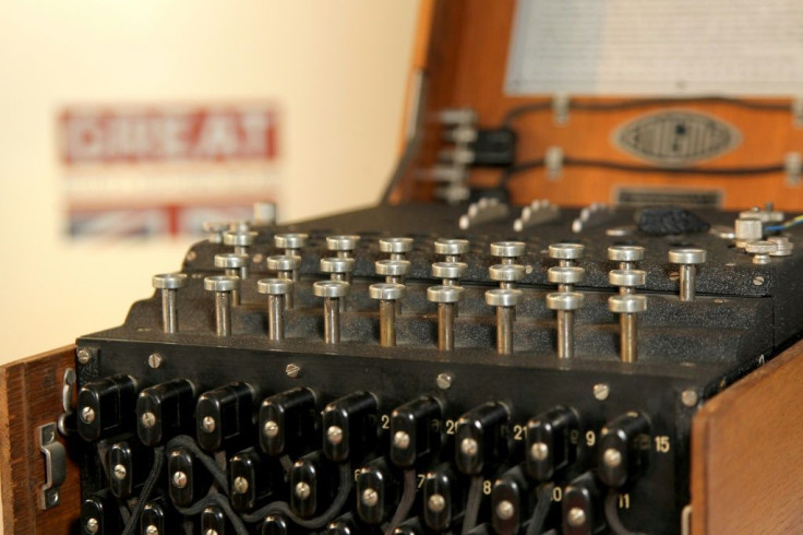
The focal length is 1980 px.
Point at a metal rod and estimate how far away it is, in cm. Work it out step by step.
Location: (504, 330)
Endpoints: (504, 354), (505, 307)
Span in the image = sqrt((505 - 504)^2 + (354 - 307)^2) = 47 px
True span: about 1.9 cm
Depth = focal length * true span / span in the image = 1980 * 1.9 / 47 = 80.0 cm
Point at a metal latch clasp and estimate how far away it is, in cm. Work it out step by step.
Location: (51, 465)
Endpoints: (50, 424), (52, 507)
Span in the image = sqrt((52 - 50)^2 + (507 - 424)^2) = 83 px
True span: about 3.6 cm
Depth = focal length * true span / span in the image = 1980 * 3.6 / 83 = 85.9 cm
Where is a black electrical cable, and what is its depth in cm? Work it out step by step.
Location: (642, 104)
Endpoints: (508, 110), (790, 104)
Span in the image = sqrt((790 - 508)^2 + (110 - 104)^2) = 282 px
True span: about 17.7 cm
Depth = focal length * true span / span in the image = 1980 * 17.7 / 282 = 124.3 cm
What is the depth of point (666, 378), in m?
0.735
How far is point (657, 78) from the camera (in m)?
1.210
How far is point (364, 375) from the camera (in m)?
0.793
